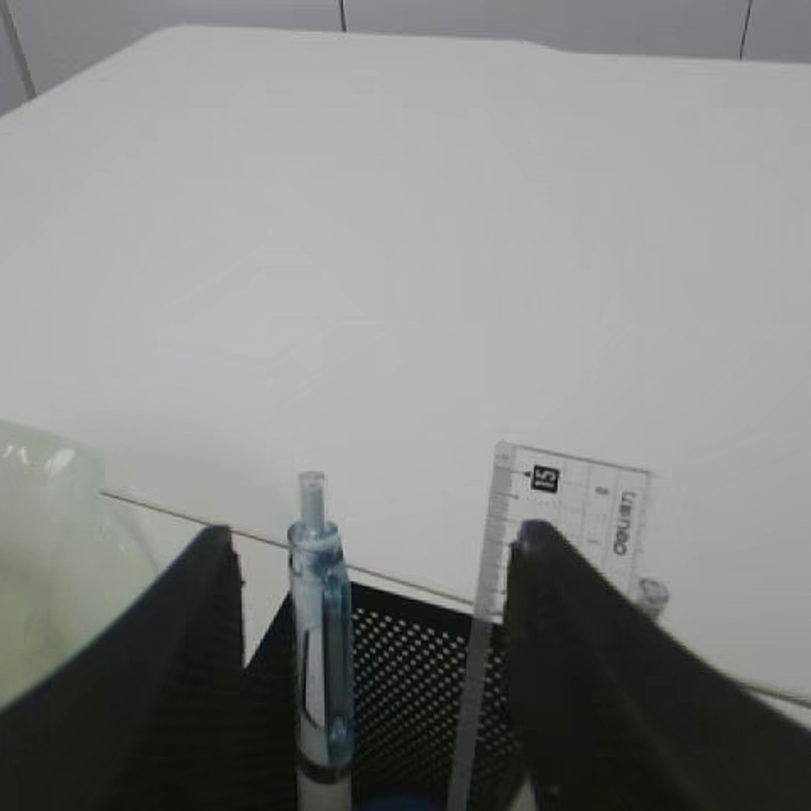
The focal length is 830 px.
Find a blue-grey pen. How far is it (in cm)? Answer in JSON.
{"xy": [320, 600], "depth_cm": 16.8}
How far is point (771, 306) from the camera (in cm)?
42.1
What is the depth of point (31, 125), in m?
0.73
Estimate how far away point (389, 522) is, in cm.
32.9
